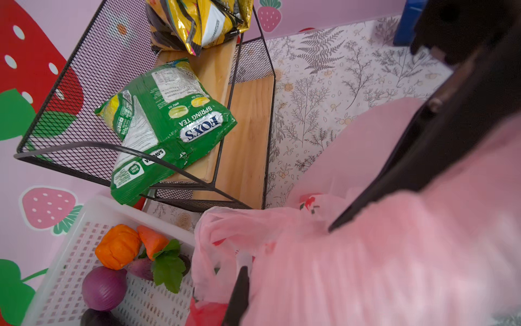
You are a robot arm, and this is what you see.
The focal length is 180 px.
To push the purple onion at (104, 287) away from the gripper, which side of it should your hand go on, left or right, as seen from the camera?
[a] right
[b] left
a
If you stood in front of the camera looking at it, would the orange pumpkin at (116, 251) be on your right?
[a] yes
[b] no
a
